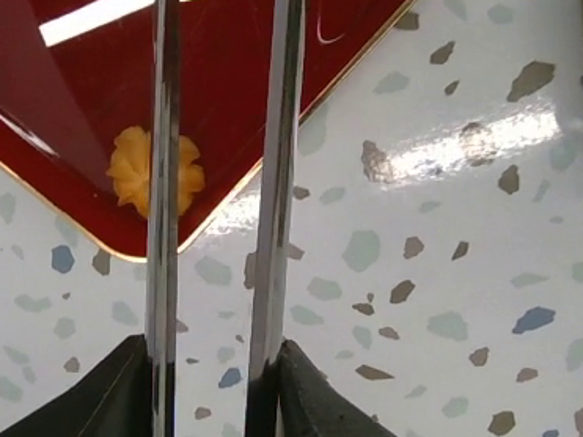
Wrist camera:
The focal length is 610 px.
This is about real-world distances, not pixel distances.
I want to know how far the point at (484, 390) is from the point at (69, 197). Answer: Straight line: 8.5 in.
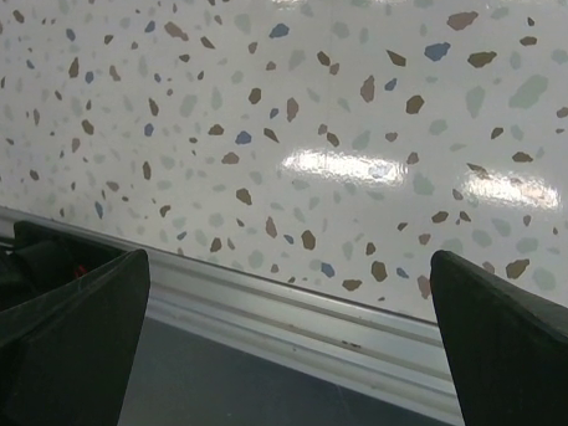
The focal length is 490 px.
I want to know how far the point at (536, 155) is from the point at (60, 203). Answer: Straight line: 21.6 in.
